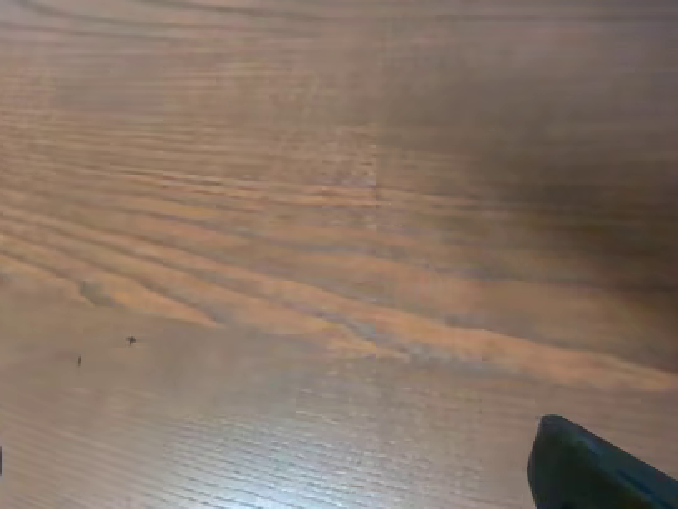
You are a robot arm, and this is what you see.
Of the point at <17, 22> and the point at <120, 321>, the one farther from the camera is the point at <17, 22>.
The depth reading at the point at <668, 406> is 25.2 centimeters.
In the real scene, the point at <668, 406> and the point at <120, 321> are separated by 28.3 centimeters, point to point.
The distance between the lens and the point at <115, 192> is 34.1 centimeters.
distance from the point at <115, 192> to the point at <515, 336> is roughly 25.5 centimeters
